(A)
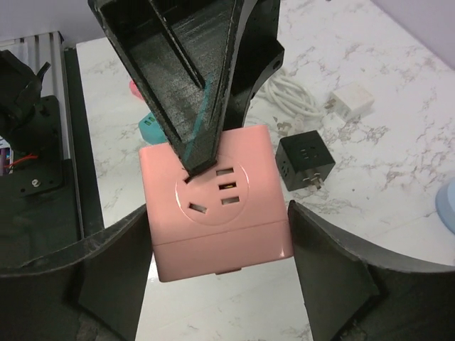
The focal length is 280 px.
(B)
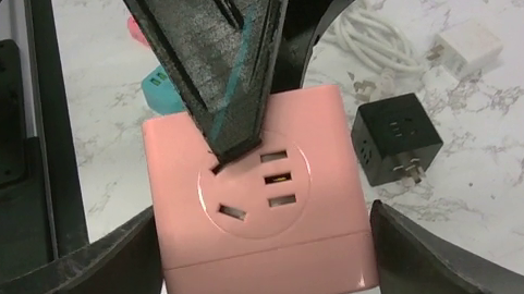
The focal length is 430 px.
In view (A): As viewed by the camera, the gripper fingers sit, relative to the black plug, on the left.
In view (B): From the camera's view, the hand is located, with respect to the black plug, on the left.
